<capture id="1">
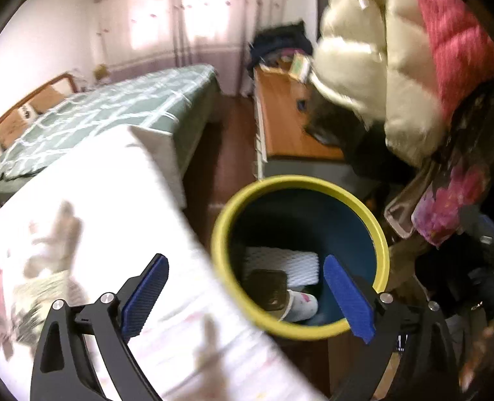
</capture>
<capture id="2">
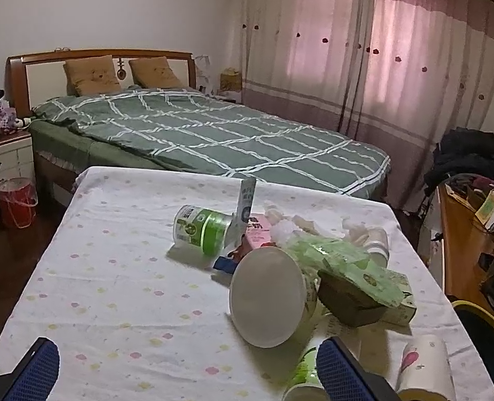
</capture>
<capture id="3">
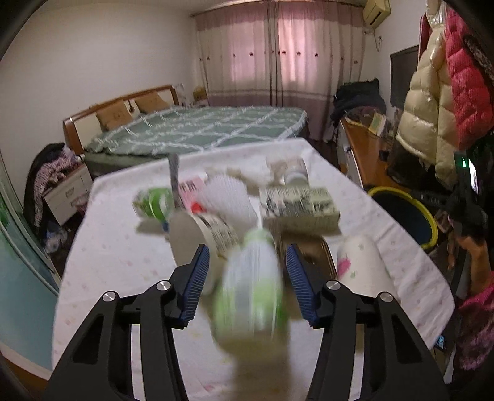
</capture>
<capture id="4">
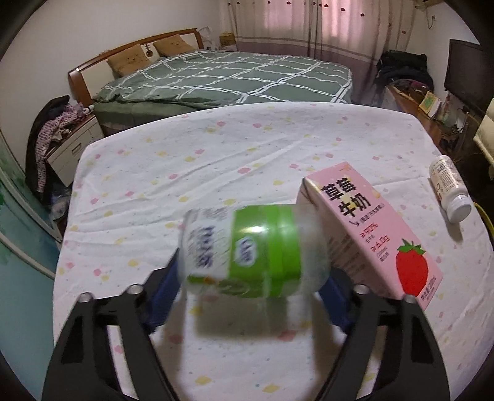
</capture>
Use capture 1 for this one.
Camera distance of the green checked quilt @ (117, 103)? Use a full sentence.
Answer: The image puts the green checked quilt @ (117, 103) at a depth of 106.4 centimeters.
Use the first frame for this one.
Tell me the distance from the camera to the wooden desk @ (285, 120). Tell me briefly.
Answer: The wooden desk @ (285, 120) is at a depth of 75.2 centimeters.
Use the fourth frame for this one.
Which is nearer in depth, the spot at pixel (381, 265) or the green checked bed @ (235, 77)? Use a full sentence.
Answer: Of the green checked bed @ (235, 77) and the spot at pixel (381, 265), the one nearer the lens is the spot at pixel (381, 265).
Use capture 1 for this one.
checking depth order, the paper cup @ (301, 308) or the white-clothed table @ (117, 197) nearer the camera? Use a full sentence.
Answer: Between the paper cup @ (301, 308) and the white-clothed table @ (117, 197), the one more in the foreground is the white-clothed table.
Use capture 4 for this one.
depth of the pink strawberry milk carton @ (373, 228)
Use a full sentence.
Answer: The depth of the pink strawberry milk carton @ (373, 228) is 9.3 centimeters.
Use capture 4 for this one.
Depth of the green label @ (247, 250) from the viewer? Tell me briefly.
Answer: The depth at the green label @ (247, 250) is 8.1 centimeters.
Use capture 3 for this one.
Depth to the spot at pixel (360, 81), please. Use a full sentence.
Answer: The image puts the spot at pixel (360, 81) at a depth of 216.8 centimeters.
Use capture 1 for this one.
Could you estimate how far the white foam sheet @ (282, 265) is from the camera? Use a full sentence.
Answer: Along the camera's viewing axis, the white foam sheet @ (282, 265) is 33.6 centimeters out.
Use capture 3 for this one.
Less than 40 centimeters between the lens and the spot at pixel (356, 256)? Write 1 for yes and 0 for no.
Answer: 1
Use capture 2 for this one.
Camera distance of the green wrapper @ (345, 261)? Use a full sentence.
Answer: Along the camera's viewing axis, the green wrapper @ (345, 261) is 28.6 centimeters out.
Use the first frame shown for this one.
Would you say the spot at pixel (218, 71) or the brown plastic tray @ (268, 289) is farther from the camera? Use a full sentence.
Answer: Of the spot at pixel (218, 71) and the brown plastic tray @ (268, 289), the one farther from the camera is the spot at pixel (218, 71).
